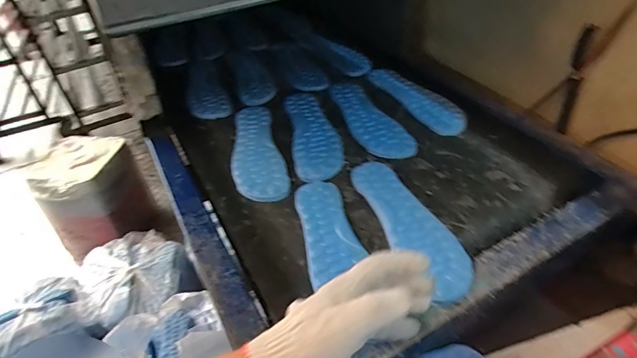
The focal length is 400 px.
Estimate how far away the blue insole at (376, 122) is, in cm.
73.6
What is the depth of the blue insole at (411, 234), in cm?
53.2
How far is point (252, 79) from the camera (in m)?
0.880
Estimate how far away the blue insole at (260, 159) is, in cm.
67.6
